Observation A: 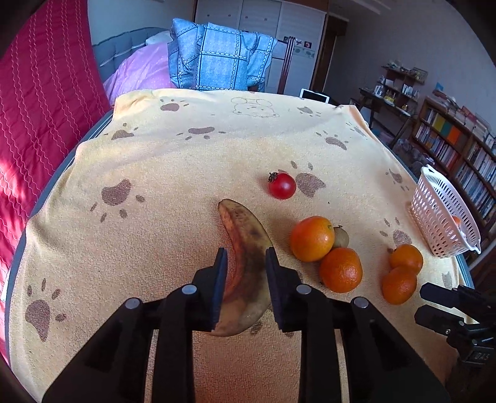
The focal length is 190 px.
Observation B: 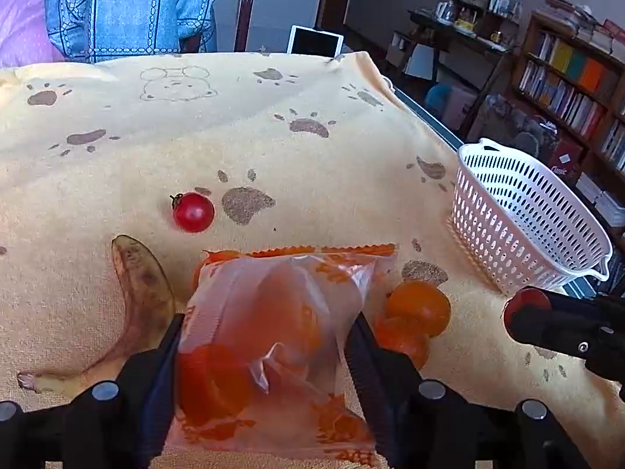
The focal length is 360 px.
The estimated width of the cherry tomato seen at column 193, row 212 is 3.0 centimeters.
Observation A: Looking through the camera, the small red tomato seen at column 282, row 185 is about 19.5 centimeters away.
